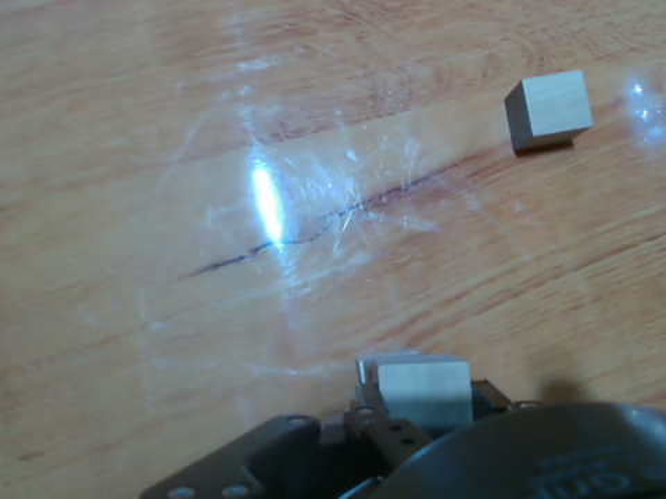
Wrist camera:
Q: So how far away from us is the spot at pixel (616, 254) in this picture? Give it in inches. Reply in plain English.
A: Relative to the camera, the spot at pixel (616, 254) sits at a depth of 13.3in.
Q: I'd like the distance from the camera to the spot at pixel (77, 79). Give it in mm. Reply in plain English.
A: The distance from the camera to the spot at pixel (77, 79) is 332mm.
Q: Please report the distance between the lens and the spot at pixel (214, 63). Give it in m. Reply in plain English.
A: The distance from the camera to the spot at pixel (214, 63) is 0.336m.
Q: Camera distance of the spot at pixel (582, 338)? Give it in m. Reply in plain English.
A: In camera coordinates, the spot at pixel (582, 338) has a depth of 0.333m.
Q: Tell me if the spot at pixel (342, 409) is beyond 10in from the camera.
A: Yes.
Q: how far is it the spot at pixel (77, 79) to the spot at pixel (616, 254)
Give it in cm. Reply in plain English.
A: A straight line from the spot at pixel (77, 79) to the spot at pixel (616, 254) would be 30.1cm long.
